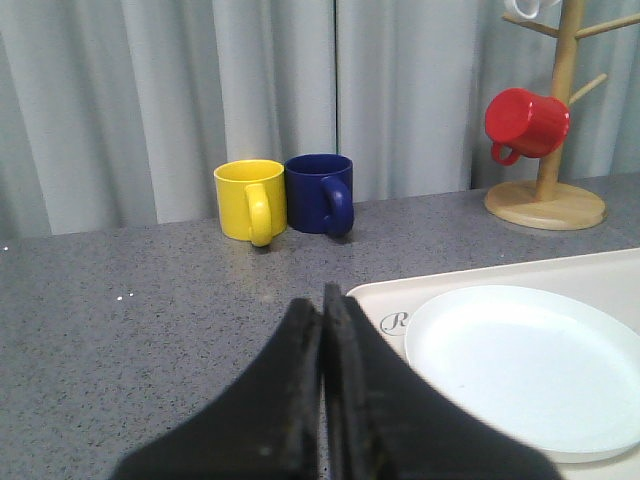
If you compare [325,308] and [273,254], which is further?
[273,254]

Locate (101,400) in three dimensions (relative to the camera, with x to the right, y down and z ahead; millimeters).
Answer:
(-169, 140, 380)

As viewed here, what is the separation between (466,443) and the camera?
0.203ft

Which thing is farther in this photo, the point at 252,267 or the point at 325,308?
the point at 252,267

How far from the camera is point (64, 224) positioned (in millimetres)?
661

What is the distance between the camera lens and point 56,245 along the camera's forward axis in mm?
633

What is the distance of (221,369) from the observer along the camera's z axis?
1.328ft

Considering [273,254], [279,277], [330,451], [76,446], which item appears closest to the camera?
[330,451]

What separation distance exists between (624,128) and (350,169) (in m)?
0.460

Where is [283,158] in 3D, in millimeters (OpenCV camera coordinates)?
(-53, -84, 699)

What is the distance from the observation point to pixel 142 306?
496 millimetres

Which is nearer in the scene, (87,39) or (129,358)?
(129,358)

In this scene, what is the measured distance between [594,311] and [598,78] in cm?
36.5

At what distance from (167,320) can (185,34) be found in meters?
0.363

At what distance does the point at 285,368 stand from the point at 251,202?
0.492 metres

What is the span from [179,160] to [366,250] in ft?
0.915

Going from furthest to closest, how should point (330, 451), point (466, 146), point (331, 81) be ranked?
point (466, 146), point (331, 81), point (330, 451)

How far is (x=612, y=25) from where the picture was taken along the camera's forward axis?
55.2 centimetres

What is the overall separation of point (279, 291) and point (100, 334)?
0.563ft

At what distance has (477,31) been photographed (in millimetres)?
640

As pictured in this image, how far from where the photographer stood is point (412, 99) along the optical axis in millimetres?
675

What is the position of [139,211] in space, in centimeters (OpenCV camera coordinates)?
(-26.0, -0.9, 70.7)

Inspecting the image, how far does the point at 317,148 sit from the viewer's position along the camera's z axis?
672mm
